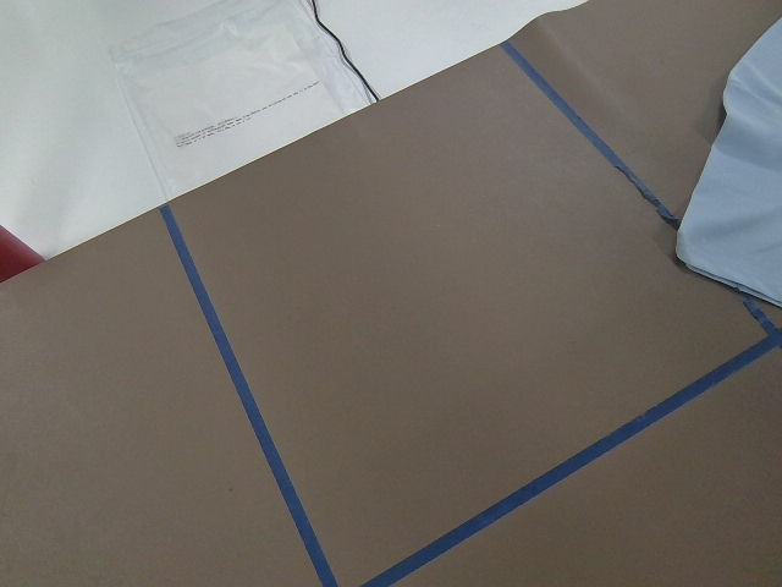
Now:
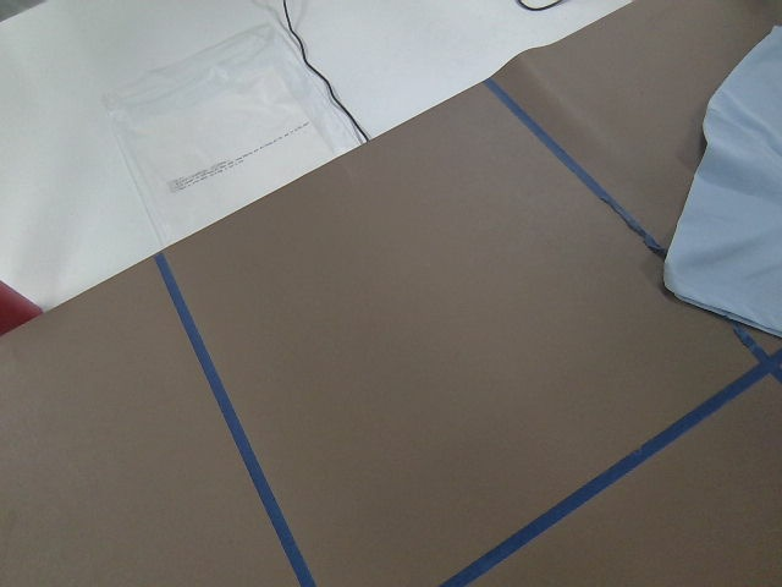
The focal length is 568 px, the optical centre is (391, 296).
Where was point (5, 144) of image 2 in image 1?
[9, 93]
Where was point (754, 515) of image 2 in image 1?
[755, 484]
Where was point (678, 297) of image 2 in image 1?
[690, 268]
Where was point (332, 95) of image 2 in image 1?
[344, 55]
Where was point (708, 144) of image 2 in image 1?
[727, 116]
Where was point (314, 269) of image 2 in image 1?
[322, 226]
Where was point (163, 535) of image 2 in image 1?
[162, 482]
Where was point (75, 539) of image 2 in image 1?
[74, 484]
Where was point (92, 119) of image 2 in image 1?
[98, 70]
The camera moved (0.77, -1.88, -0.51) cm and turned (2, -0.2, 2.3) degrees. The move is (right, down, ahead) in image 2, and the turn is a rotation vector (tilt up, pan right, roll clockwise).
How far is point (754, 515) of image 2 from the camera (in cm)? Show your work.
Same point in image 1: (755, 484)
Lens distortion: small
Without the rotation = (755, 484) rotated by (-2, 0.2, -2.3) degrees = (770, 492)
Shift in y = 492 − 515 = -23 px
Pixels from centre = 492 − 296 = 196 px
Depth = (focal length × move down − pixels from centre × move ahead) / shift = (568 × (-1.88) − 196 × (-0.51)) / (-23) = (-1067.84 − (-99.96)) / (-23) = -967.88 / (-23) = 42.1 cm
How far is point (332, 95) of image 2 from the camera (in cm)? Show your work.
Same point in image 1: (344, 55)
Lens distortion: small
Without the rotation = (344, 55) rotated by (-2, 0.2, -2.3) degrees = (338, 80)
Shift in y = 80 − 95 = -15 px
Pixels from centre = 80 − 296 = -216 px
Depth = (focal length × move down − pixels from centre × move ahead) / shift = (568 × (-1.88) − (-216) × (-0.51)) / (-15) = (-1067.84 − 110.16) / (-15) = -1178 / (-15) = 78.5 cm
